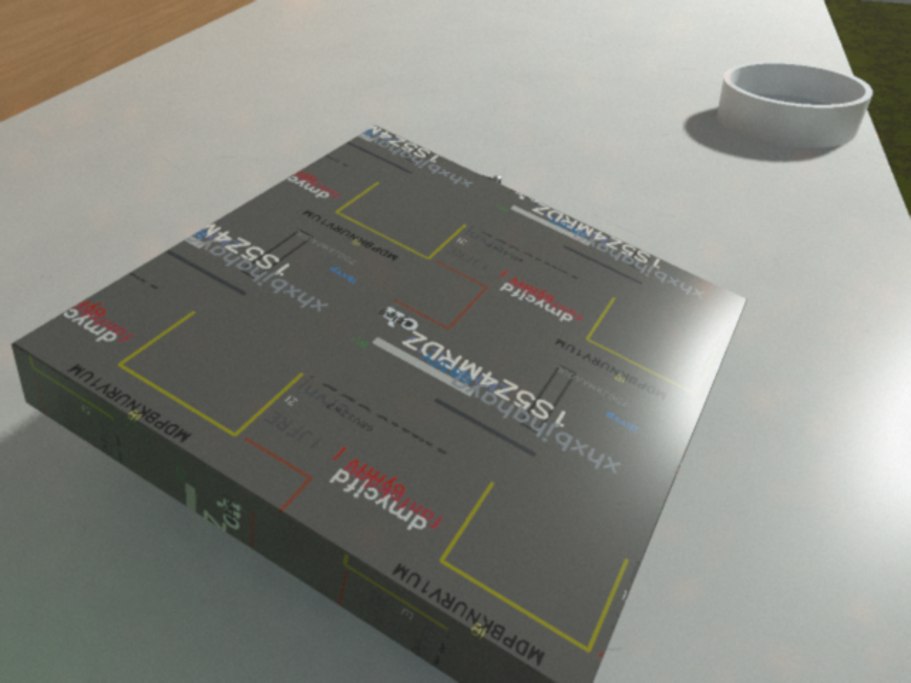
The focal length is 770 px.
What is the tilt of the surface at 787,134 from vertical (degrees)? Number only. 3
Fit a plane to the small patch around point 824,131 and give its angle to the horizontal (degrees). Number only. 87
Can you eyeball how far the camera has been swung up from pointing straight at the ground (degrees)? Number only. 53
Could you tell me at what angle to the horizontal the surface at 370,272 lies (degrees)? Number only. 13
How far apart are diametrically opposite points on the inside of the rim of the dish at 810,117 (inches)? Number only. 3
